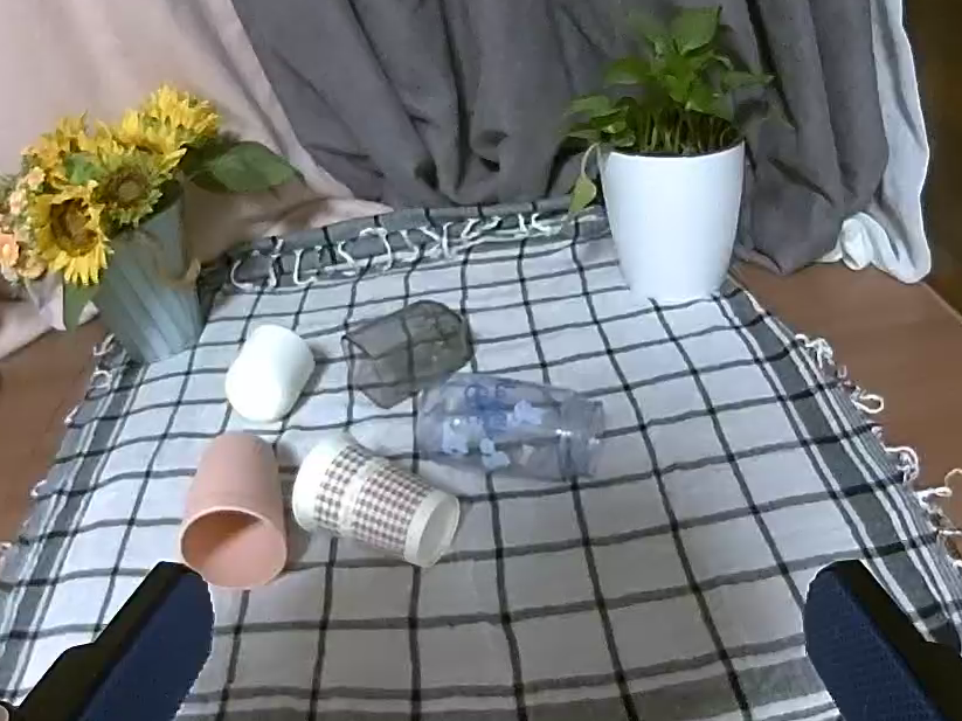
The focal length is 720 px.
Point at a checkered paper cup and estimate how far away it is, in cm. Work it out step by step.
Position in the image: (350, 493)
Edge pixels: (355, 540), (396, 465)
Apparent size = √((396 − 355)² + (540 − 465)²) = 85 px
True size ≈ 5.5 cm
Depth = focal length × true size ÷ apparent size = 720 × 5.5 ÷ 85 = 46.6 cm
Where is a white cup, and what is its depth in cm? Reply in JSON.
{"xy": [271, 366], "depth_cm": 58.9}
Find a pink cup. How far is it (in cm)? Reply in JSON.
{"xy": [233, 508], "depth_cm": 42.9}
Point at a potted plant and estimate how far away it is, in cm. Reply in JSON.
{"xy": [680, 108], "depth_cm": 60.3}
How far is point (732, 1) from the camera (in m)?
0.620
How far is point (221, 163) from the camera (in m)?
0.694
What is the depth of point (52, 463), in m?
0.605
